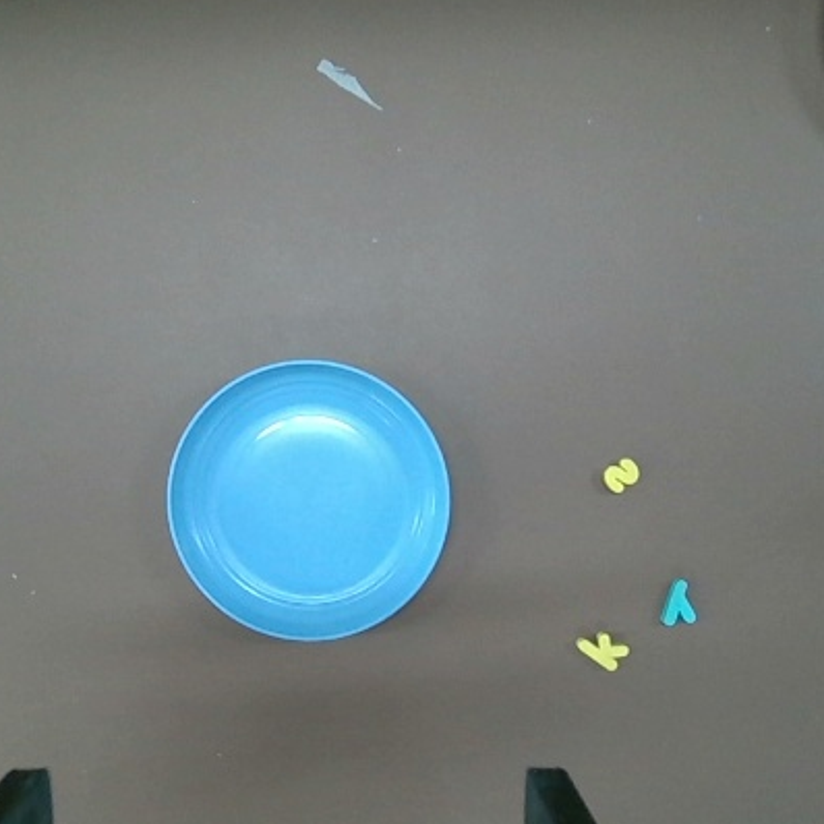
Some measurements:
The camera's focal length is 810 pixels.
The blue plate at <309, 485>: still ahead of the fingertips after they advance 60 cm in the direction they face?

no

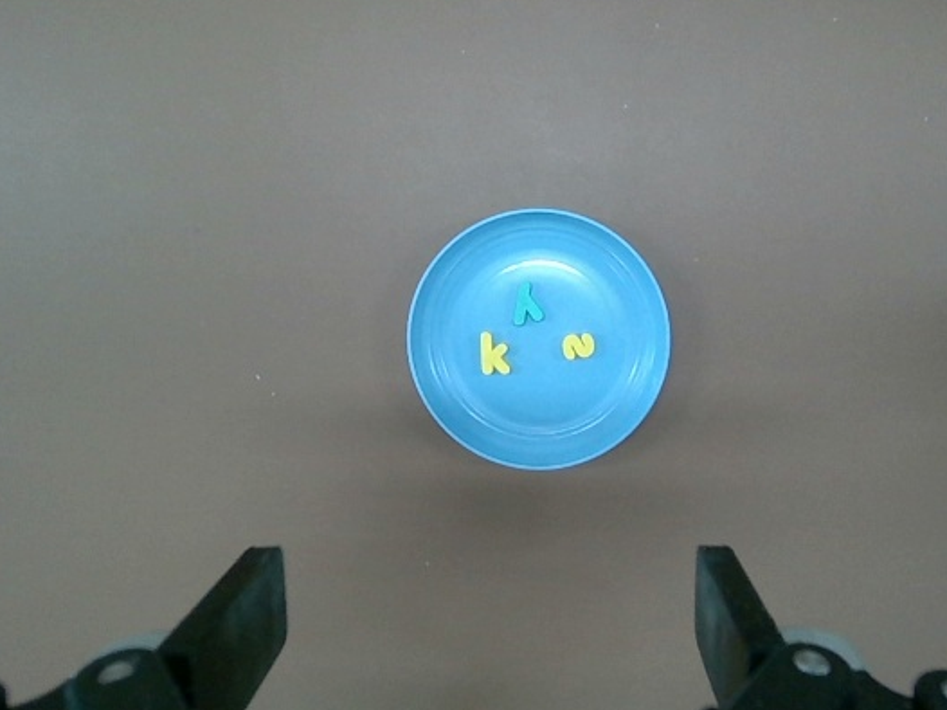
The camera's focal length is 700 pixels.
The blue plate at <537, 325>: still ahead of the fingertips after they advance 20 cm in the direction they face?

yes

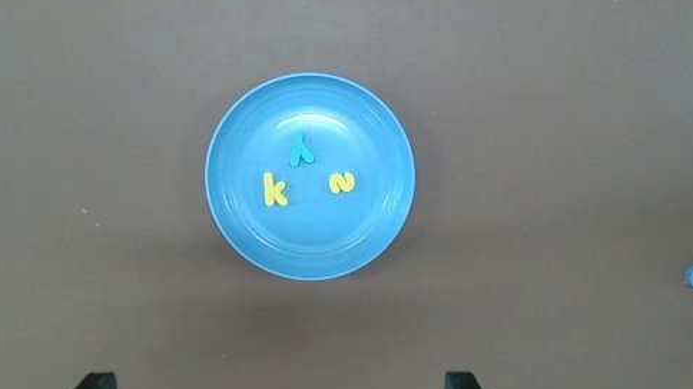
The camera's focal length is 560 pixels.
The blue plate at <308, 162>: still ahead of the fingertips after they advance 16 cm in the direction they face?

yes

